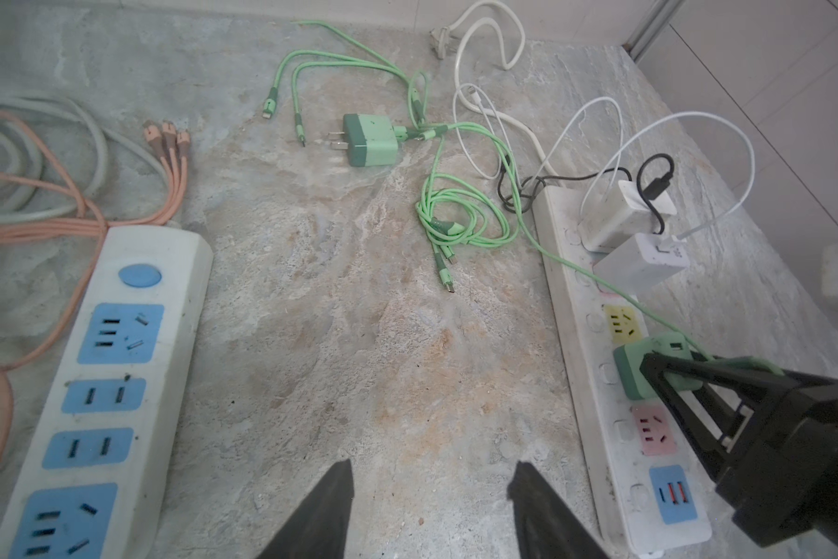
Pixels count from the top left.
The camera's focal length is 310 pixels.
**Question:** In a depth map coloured red for near and blue for far, would the green charger at 669,344 be bluer than the blue-socket strip at 76,449?
**Answer:** yes

**Question:** If I put my fingers on the left side of the green charger at 669,344, from the camera's view, are they between the green charger at 669,344 and the white power strip at 85,502?
**Answer:** yes

**Question:** Which side of centre would the blue-socket strip at 76,449 appear on in a copy of this photo wrongly mirrored left-to-right once, left or right?
**Answer:** right

**Question:** One person says the green charger at 669,344 is left of the white power strip at 85,502 in the camera view; another says right. Which word did the correct person use: left or right?
**Answer:** right

**Question:** Compared with the green charger at 669,344, does the white power strip at 85,502 need the focus ring turned more toward infinity?
**Answer:** no

